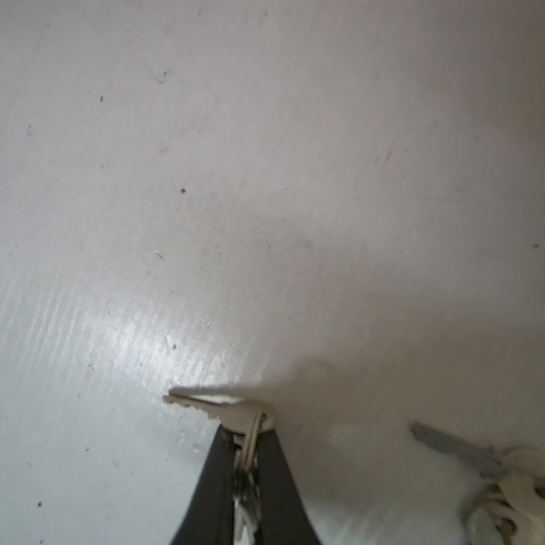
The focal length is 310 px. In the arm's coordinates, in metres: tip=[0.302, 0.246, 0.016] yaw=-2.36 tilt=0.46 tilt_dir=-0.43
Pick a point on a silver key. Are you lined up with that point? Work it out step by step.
Silver key: at (237, 413)
Spot straight below the gripper: (247, 425)
Offset right in the image ~ -0.003 m
Offset up in the image ~ 0.004 m
Image right, in the arm's axes = (cos(yaw), sin(yaw)) = (cos(-2.36), sin(-2.36)) = (-0.710, -0.704)
Image up, in the arm's axes = (-sin(yaw), cos(yaw)) = (0.704, -0.710)
Move = offset right * image right + offset up * image up = -0.003 * (-0.710, -0.704) + 0.004 * (0.704, -0.710) = (0.005, -0.001) m
Goal = tip + move = (0.302, 0.246) + (0.005, -0.001) = (0.307, 0.245) m
Length of the move = sqrt(0.005**2 + (-0.001)**2) = 0.005 m
Lined up (within 0.02 m)? 0.005 < 0.02, so yes
